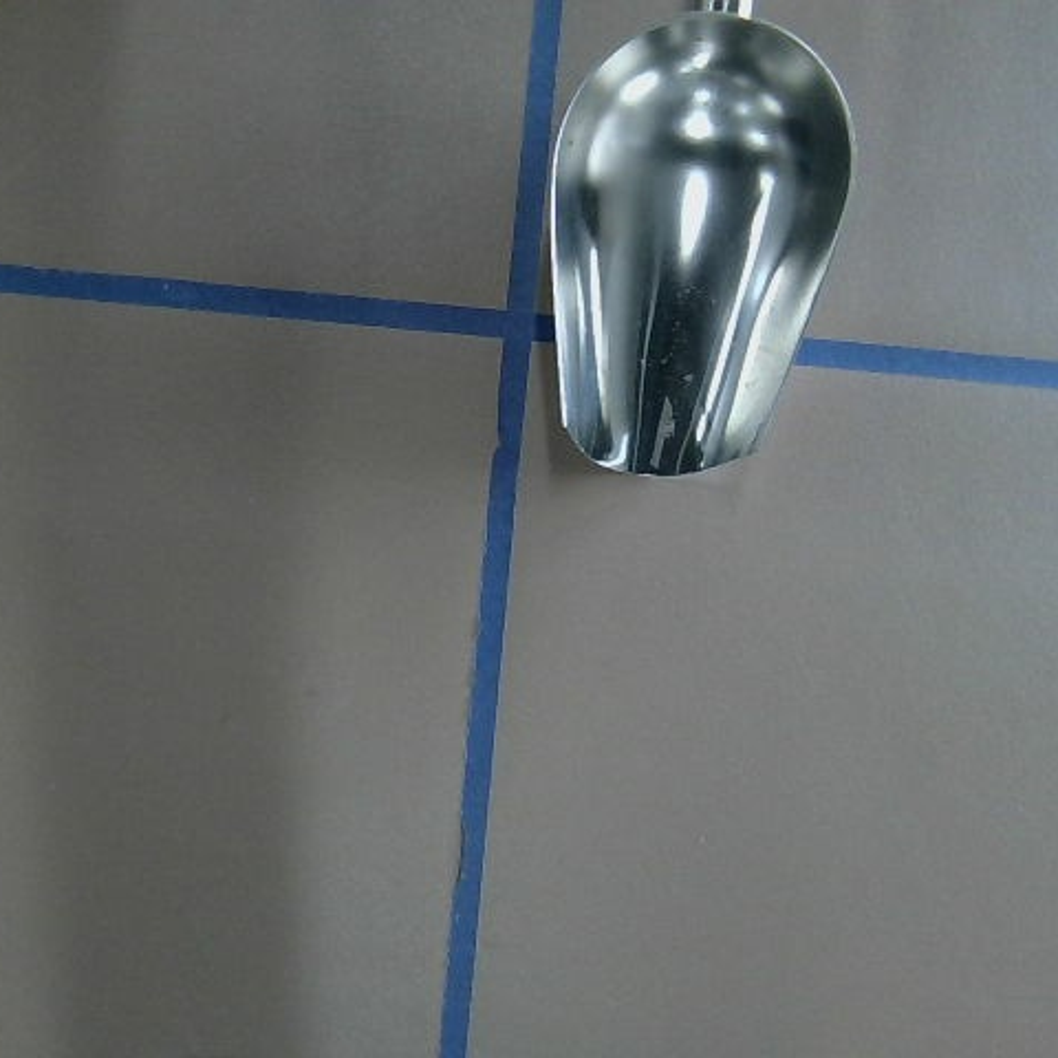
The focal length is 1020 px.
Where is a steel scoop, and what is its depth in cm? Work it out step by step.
Pixel: (704, 159)
Edge pixels: (552, 213), (828, 259)
Size in the image = √((828 − 552)² + (259 − 213)²) = 280 px
Physical size ≈ 9.4 cm
Depth = focal length × physical size / size in the image = 1020 × 9.4 / 280 = 34.2 cm
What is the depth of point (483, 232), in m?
0.37
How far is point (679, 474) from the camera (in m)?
0.37
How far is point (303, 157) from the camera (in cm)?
36.2
